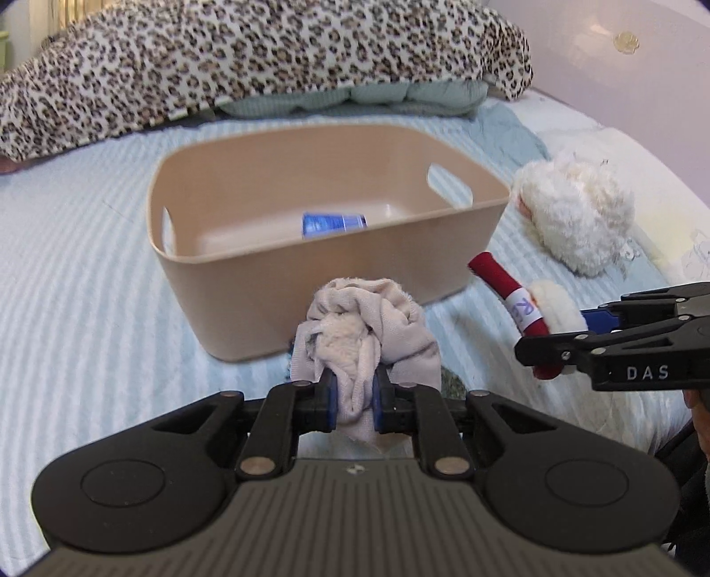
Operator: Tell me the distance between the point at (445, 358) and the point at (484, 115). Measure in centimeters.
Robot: 74.0 cm
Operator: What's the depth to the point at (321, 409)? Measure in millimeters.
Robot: 90 mm
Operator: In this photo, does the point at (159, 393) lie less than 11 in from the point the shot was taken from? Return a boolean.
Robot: true
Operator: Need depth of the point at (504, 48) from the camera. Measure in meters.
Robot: 0.632 m
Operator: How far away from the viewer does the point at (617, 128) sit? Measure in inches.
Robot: 26.8 in
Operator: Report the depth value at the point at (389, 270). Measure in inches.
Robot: 9.1 in
